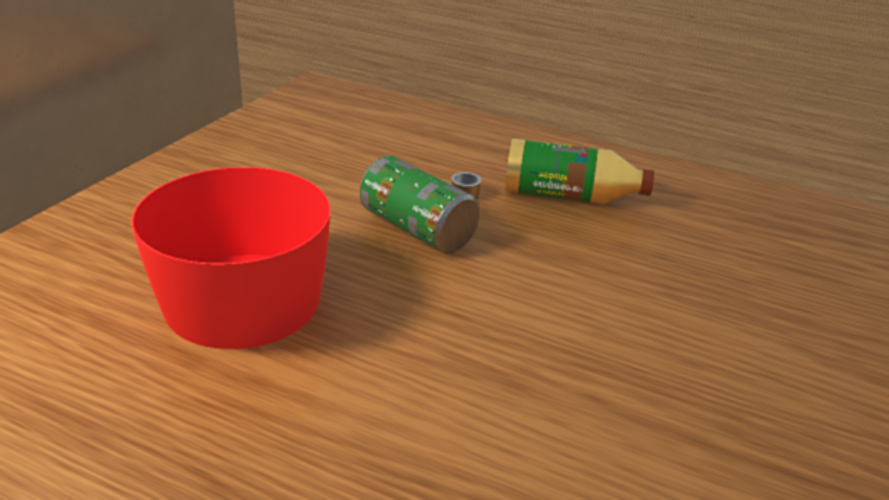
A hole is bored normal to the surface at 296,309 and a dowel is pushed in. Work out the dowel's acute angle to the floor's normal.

81°

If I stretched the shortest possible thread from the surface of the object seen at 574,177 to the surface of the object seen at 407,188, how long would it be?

8.8 centimeters

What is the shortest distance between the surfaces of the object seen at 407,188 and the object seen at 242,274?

10.0 centimeters

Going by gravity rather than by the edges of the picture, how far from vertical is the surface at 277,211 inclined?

8°

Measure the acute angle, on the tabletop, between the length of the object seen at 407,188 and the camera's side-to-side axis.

44°

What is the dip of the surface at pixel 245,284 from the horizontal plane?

84°

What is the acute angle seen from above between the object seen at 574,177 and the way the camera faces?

82°

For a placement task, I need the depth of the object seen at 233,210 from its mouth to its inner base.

9.1 centimeters

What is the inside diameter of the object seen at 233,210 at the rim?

16.3 centimeters

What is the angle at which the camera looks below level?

33°

